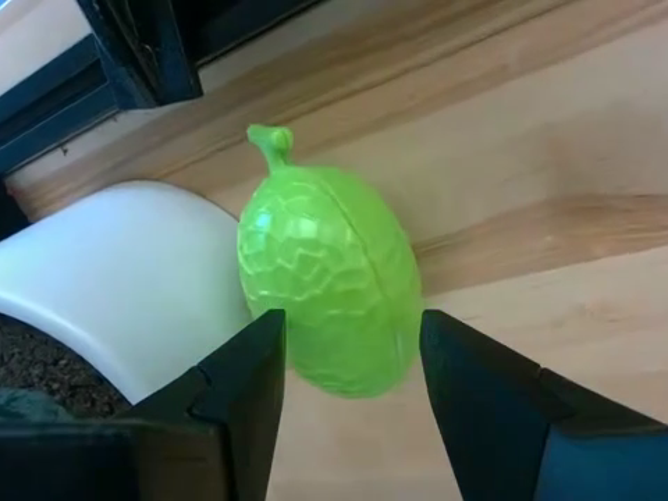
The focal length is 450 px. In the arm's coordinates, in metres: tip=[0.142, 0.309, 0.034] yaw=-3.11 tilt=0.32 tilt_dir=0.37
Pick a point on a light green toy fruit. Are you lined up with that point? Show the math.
Light green toy fruit: pixel (331, 265)
Going straight down, the gripper lands at: (367, 320)
Offset right in the image: about -0.010 m
Offset up in the image: about 0.014 m
Image right, in the arm's axes = (cos(yaw), sin(yaw)) = (cos(-3.11), sin(-3.11)) = (-1.000, -0.032)
Image up, in the arm's axes = (-sin(yaw), cos(yaw)) = (0.032, -1.000)
Move = offset right * image right + offset up * image up = -0.010 * (-1.000, -0.032) + 0.014 * (0.032, -1.000) = (0.010, -0.014) m
Target = tip + move = (0.142, 0.309) + (0.010, -0.014) = (0.152, 0.295) m
Length of the move = sqrt(0.010^2 + (-0.014)^2) = 0.017 m
Lined up (within 0.02 m)? 0.017 < 0.02, so yes
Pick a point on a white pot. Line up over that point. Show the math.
White pot: pixel (82, 294)
Going straight down, the gripper lands at: (367, 320)
Offset right in the image: about -0.065 m
Offset up in the image: about 0.009 m
Image right, in the arm's axes = (cos(yaw), sin(yaw)) = (cos(-3.11), sin(-3.11)) = (-1.000, -0.032)
Image up, in the arm's axes = (-sin(yaw), cos(yaw)) = (0.032, -1.000)
Move = offset right * image right + offset up * image up = -0.065 * (-1.000, -0.032) + 0.009 * (0.032, -1.000) = (0.065, -0.007) m
Target = tip + move = (0.142, 0.309) + (0.065, -0.007) = (0.207, 0.302) m
Length of the move = sqrt(0.065^2 + (-0.007)^2) = 0.065 m
Lined up before the move (within 0.02 m)? 0.065 >= 0.02, so no
